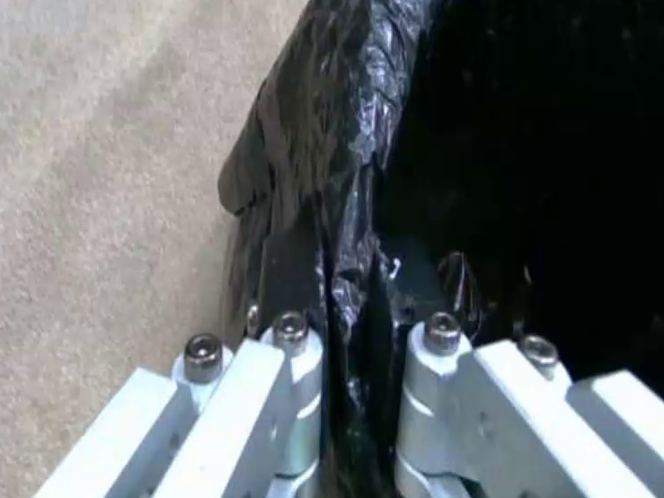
Input: Looking at this photo, would you say the spot at pixel (92, 385) is nearer to the camera than the spot at pixel (654, 44)? Reply YES or NO.
Output: NO
Input: distance the spot at pixel (154, 296) and the spot at pixel (350, 138)
I need it in cm.
Output: roughly 29.5 centimetres
Input: what is distance of the spot at pixel (350, 138) to the camera
I need it in cm.
Output: Estimated at 10.7 centimetres.
Input: Farther one, the spot at pixel (49, 305) or the spot at pixel (187, 117)?
Output: Probably the spot at pixel (187, 117).
